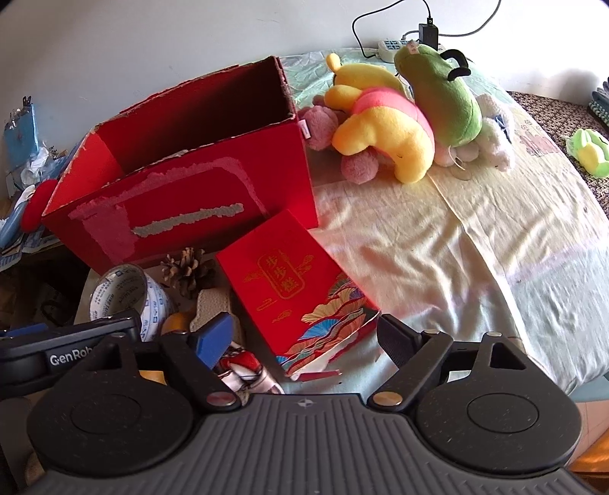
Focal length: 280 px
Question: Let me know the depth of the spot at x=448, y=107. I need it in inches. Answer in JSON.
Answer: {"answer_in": 9.3}

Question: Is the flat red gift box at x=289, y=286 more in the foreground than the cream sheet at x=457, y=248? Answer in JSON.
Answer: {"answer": true}

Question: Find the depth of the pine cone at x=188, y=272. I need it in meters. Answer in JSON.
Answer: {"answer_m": 0.232}

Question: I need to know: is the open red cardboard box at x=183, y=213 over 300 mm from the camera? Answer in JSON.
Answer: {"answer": false}

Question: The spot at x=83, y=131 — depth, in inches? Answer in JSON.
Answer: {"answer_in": 26.3}

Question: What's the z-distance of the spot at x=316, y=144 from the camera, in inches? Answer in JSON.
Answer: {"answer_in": 10.5}

